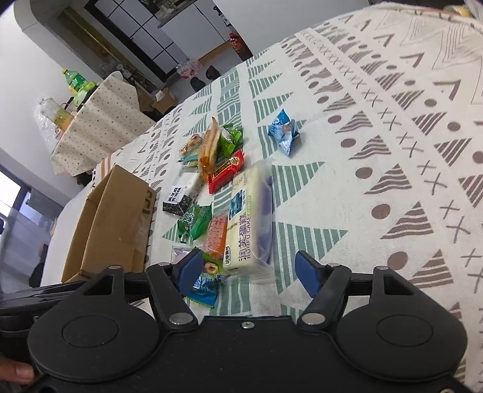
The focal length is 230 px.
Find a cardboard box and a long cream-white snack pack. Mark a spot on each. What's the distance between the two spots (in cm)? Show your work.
Cardboard box: pixel (113, 225), depth ≈ 28.9 cm
Long cream-white snack pack: pixel (249, 235), depth ≈ 20.7 cm
Offset in the image plane ≈ 20.0 cm
Depth offset = 28.9 − 20.7 = 8.2 cm
Straight-line distance = √(offset in the image plane² + depth offset²) = √(20.0² + 8.2²) = 21.6 cm
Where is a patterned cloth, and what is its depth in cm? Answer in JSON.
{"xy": [379, 180], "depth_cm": 18.4}
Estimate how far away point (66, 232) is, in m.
0.791
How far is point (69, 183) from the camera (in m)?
1.424
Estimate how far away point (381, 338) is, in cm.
4.2
